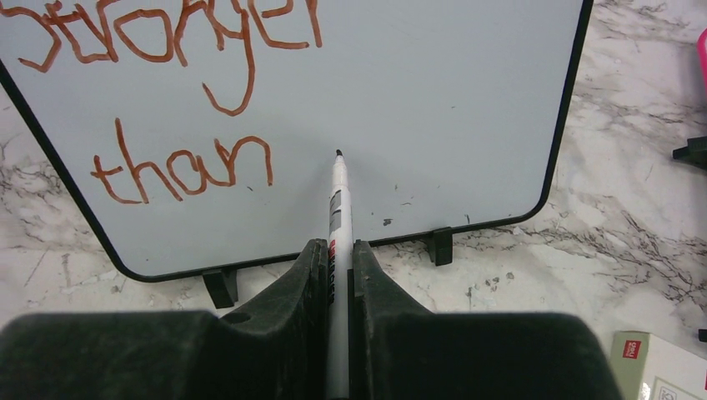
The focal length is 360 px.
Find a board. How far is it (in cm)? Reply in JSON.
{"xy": [193, 102], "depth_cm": 19.3}
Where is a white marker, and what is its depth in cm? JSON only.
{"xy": [339, 204], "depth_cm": 16.2}
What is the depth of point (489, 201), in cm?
25.5
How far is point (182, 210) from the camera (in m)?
0.226
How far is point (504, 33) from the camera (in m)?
0.195
